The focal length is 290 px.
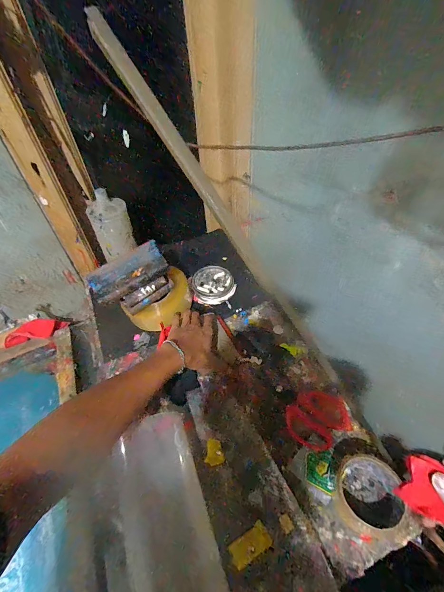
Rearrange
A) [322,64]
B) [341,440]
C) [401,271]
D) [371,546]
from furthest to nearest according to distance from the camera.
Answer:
[401,271] > [322,64] > [341,440] > [371,546]

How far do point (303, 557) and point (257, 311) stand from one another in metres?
0.419

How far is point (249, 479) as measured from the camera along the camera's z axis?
437 mm

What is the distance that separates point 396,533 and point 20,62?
91.6 centimetres

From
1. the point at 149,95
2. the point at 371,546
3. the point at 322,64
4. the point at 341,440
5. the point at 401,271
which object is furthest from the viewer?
the point at 401,271

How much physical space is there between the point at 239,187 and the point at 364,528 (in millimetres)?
732

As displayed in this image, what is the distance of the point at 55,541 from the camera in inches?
15.78

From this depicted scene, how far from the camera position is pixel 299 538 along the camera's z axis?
1.258 feet

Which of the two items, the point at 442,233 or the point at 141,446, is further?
the point at 442,233

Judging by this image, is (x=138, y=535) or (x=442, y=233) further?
(x=442, y=233)

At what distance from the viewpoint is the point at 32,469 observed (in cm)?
25.8

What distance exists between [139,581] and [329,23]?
0.946 meters

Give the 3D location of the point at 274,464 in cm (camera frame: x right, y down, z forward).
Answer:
(8.1, 26.2, 44.6)

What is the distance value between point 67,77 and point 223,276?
1.666 feet

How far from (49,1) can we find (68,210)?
1.149 feet

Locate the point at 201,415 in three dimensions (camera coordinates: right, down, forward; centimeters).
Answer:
(-3.6, 21.0, 50.3)

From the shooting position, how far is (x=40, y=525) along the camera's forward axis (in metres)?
0.409

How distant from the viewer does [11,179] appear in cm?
56.5

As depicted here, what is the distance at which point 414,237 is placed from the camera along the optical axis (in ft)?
2.049

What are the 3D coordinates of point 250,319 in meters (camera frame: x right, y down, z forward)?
(0.065, 0.052, 0.647)

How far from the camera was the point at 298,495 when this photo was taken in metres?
0.417

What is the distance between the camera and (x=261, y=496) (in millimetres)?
420
